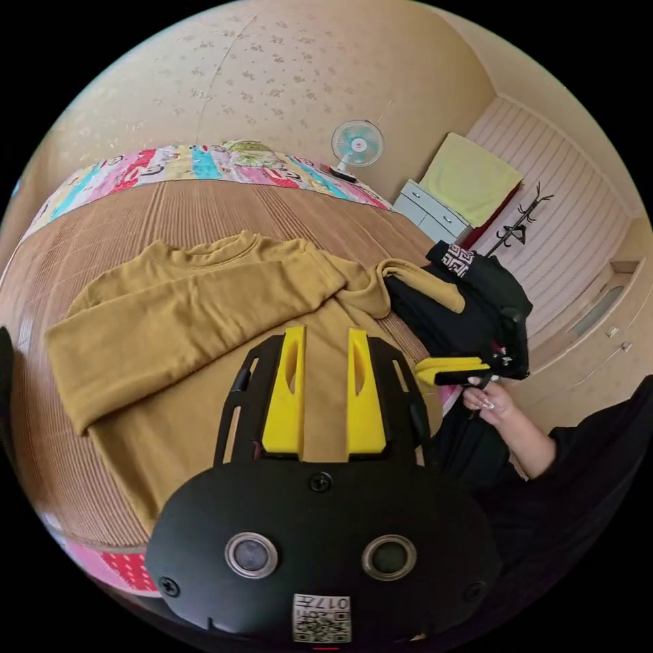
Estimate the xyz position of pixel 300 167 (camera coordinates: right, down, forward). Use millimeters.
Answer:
(-219, -1265, 1121)

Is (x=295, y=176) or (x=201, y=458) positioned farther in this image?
(x=295, y=176)

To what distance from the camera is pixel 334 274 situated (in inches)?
15.60

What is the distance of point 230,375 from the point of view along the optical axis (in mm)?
237

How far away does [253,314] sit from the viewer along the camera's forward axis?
11.39 inches

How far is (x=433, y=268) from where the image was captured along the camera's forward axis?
1.998 feet

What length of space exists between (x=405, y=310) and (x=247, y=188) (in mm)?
770

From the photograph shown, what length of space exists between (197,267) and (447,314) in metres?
0.593

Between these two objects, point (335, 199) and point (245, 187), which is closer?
point (245, 187)

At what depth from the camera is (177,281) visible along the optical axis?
0.246 meters

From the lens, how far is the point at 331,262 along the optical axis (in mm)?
415

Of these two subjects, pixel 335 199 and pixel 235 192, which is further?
pixel 335 199

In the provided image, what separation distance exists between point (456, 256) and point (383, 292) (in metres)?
0.359

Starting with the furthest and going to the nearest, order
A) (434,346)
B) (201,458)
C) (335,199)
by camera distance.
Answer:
(335,199) > (434,346) > (201,458)

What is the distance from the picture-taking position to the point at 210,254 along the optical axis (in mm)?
320

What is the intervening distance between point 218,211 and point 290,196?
0.376 m

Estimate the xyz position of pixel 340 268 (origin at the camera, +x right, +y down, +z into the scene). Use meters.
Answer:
(0.023, -0.147, 0.411)

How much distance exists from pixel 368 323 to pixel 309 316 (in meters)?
0.128

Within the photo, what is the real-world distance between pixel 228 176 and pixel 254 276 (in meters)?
0.748

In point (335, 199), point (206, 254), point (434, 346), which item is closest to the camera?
point (206, 254)

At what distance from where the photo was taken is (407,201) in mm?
2163

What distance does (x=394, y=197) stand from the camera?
2.251m

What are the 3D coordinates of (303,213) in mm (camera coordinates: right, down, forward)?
(-99, -453, 636)
